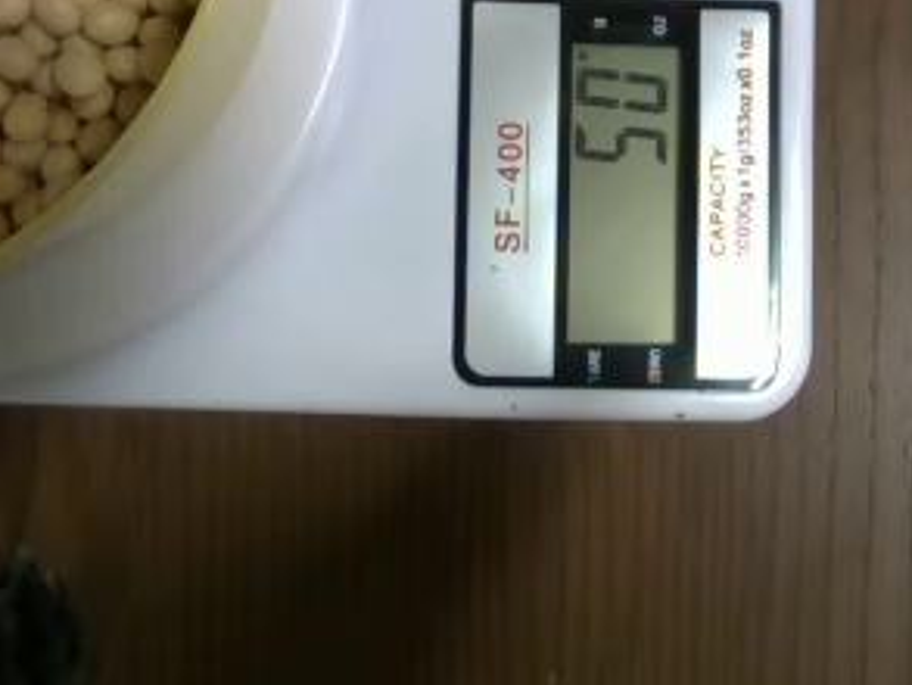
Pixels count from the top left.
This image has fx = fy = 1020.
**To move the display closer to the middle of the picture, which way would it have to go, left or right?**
Left

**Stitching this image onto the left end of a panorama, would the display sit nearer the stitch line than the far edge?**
Yes

